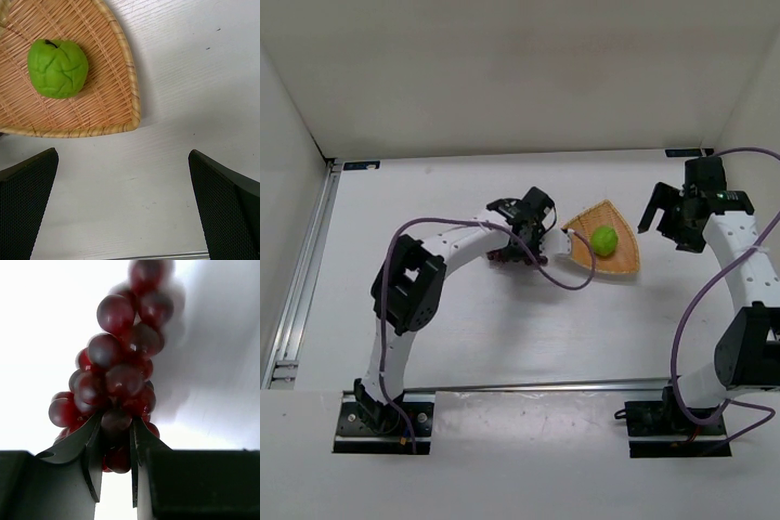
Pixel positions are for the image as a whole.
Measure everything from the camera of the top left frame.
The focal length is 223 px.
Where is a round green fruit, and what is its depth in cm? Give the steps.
Location: (58, 67)
Opposite edges: (27, 67), (87, 71)
Span in pixels = √((87 − 27)² + (71 − 67)²) = 60 px
Real span ≈ 6.4 cm
Distance = focal length × real span / span in pixels = 223 × 6.4 / 60 = 23.8 cm
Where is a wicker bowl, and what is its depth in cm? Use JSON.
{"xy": [105, 85], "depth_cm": 28.4}
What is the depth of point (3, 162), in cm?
38.7
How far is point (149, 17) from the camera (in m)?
0.256
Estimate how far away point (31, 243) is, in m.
0.113
